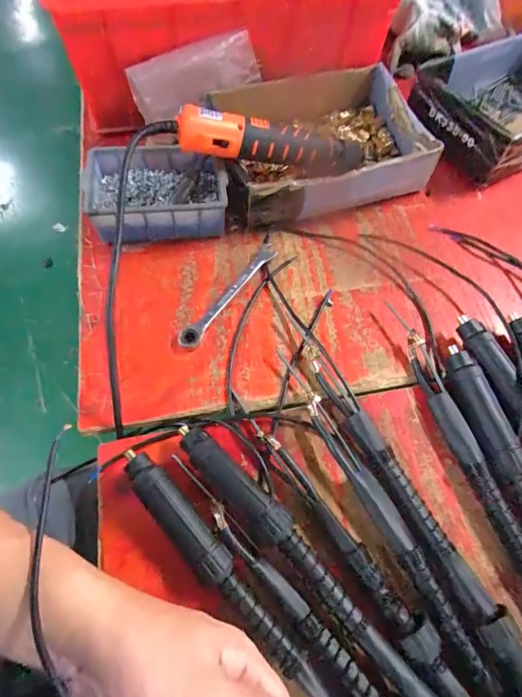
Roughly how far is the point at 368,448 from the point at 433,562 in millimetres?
94

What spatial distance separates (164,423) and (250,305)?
14.8cm

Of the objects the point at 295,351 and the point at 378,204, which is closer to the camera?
the point at 295,351

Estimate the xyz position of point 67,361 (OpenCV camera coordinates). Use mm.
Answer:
(-638, 42, 1303)

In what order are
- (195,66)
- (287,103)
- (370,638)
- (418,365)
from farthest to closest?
(287,103) > (195,66) > (418,365) > (370,638)

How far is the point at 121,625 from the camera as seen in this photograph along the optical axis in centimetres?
21.6

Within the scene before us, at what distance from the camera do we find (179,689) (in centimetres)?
20.7

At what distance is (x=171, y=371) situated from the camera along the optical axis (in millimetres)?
382

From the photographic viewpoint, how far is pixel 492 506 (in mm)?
324

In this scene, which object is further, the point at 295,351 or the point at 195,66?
the point at 195,66

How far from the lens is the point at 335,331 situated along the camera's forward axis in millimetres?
406

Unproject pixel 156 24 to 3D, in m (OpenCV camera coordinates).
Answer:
(-0.122, -0.376, 0.458)

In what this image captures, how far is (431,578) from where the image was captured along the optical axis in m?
0.293

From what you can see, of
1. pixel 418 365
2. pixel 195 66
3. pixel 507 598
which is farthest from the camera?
pixel 195 66

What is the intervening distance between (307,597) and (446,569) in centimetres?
10.6

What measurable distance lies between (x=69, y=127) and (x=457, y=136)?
223.1cm

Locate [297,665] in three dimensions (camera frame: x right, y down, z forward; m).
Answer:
(0.024, 0.213, 0.265)

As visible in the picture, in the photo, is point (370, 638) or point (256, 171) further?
point (256, 171)

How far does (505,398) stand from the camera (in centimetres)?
35.8

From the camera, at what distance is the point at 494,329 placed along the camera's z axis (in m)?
0.418

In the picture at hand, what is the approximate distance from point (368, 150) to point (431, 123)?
95 millimetres

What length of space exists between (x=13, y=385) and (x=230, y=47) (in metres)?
1.268

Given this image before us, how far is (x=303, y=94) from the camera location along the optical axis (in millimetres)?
509
